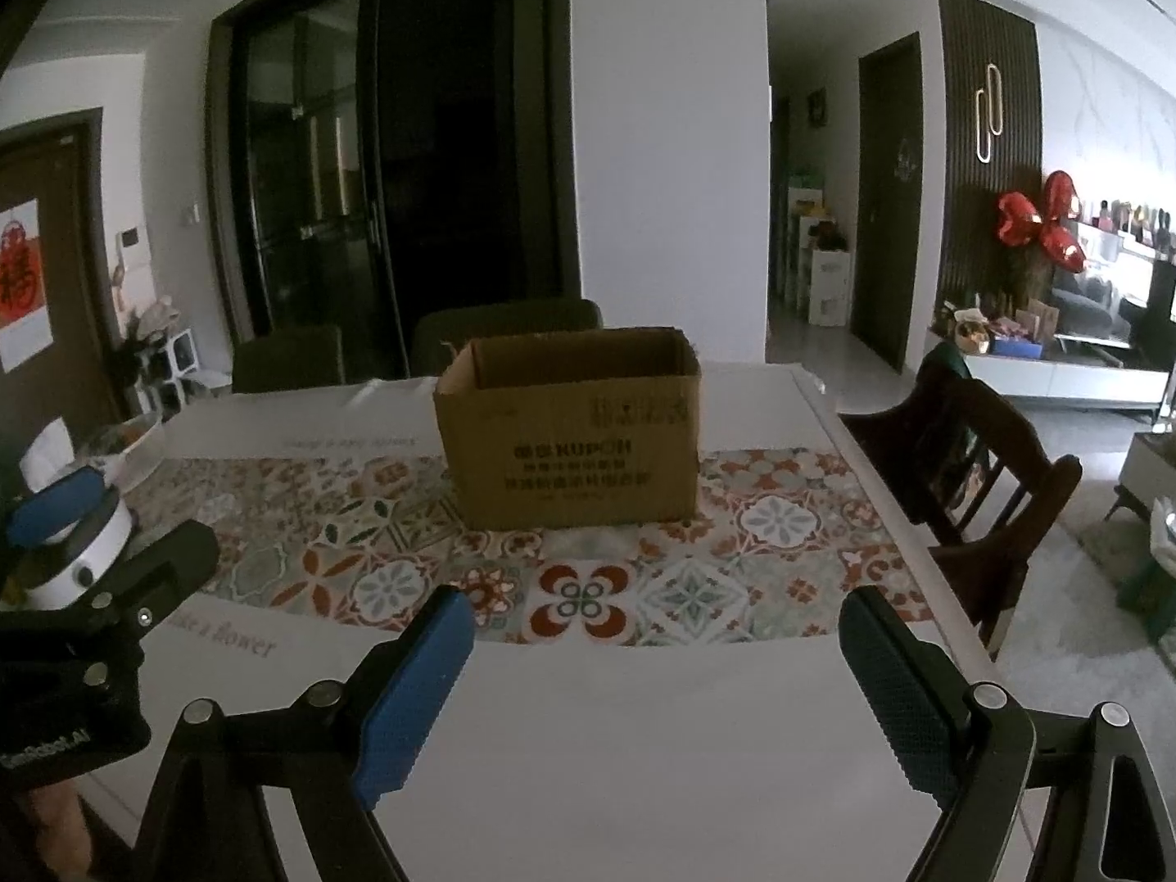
> the brown cardboard box near (560, 430), width
[inches] No need to be exact. Answer in JSON.
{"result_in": 9}
> In the actual world, the patterned cloth near (351, 540) is how far from the brown cardboard box near (560, 430) in inches? No need to be exact. Answer in JSON.
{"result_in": 10}
